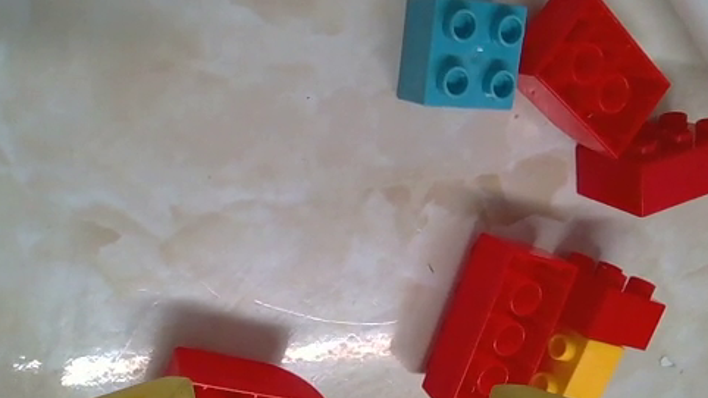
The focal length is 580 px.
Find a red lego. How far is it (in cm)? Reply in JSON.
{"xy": [591, 80], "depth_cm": 18.6}
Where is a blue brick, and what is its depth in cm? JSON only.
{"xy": [460, 58], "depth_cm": 17.1}
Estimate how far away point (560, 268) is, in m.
0.20
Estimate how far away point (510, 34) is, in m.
0.17
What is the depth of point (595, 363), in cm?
20.8
